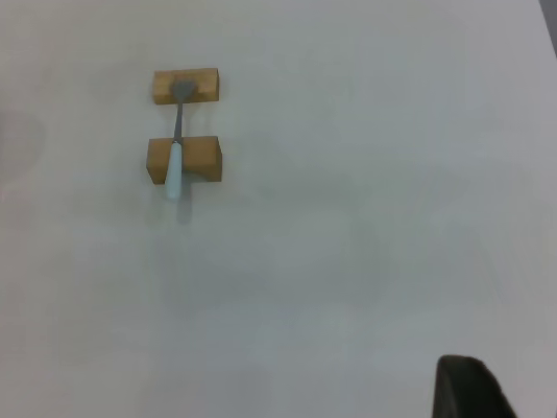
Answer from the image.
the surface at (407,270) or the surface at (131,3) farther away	The surface at (131,3).
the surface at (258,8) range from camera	66.4 cm.
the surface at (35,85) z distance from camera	62.6 cm.
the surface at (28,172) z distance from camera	57.4 cm.
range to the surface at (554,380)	46.0 cm.
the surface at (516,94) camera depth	58.9 cm.
